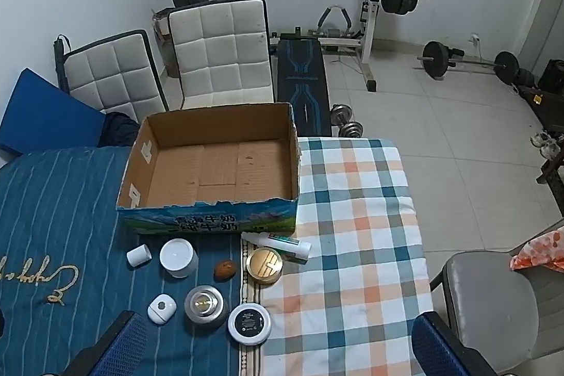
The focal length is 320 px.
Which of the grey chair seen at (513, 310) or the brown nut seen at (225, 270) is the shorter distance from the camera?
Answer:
The brown nut
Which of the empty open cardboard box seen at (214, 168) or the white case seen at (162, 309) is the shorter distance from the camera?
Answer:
The white case
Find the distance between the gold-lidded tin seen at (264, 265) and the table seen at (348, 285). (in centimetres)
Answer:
Approximately 15.5 cm
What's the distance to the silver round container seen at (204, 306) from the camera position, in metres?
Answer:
Approximately 0.501 m
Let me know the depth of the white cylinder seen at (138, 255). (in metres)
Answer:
Approximately 0.575 m
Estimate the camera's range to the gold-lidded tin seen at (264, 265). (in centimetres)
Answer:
Approximately 55.6 cm
